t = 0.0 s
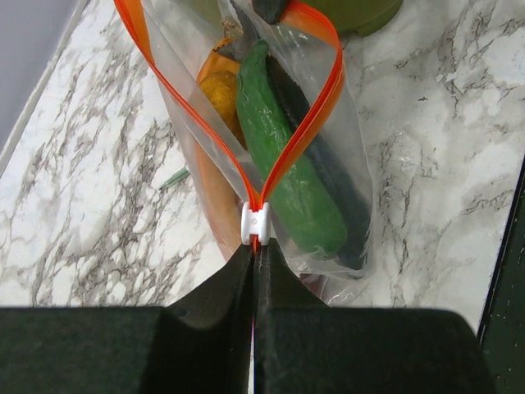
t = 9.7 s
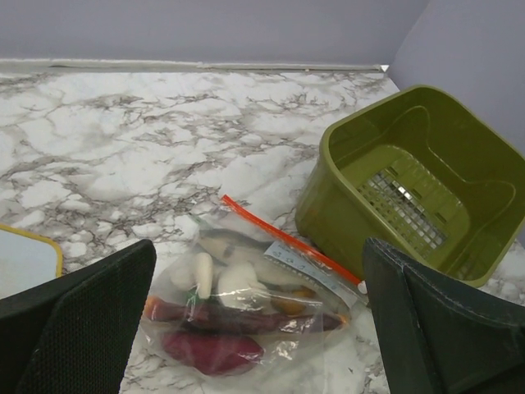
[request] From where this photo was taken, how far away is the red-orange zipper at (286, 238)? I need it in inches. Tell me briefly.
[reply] About 21.0 inches from the camera.
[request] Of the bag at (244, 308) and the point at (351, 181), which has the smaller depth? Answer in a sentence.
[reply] Pretty sure it's the bag at (244, 308).
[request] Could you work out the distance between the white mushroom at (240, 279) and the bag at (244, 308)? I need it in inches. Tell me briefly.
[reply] Approximately 1.4 inches.
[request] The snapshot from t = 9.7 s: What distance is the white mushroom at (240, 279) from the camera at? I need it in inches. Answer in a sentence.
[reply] It's about 16.8 inches away.
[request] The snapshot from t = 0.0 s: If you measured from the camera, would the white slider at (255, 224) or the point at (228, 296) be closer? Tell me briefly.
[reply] Going with the point at (228, 296).
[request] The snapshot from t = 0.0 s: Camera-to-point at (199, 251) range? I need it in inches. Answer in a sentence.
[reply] It's about 15.4 inches away.
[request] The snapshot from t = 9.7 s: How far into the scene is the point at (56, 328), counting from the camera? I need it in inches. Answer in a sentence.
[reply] That's 3.3 inches.
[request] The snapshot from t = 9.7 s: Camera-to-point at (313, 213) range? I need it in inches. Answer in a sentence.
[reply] The depth is 20.2 inches.
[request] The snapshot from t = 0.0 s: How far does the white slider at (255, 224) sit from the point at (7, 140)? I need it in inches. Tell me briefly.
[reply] Somewhere around 26.6 inches.
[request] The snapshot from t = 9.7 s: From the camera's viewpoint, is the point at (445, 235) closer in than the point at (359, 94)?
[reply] Yes
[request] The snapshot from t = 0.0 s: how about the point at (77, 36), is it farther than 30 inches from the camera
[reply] No
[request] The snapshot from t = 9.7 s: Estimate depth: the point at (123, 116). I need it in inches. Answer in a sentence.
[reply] That's 23.9 inches.
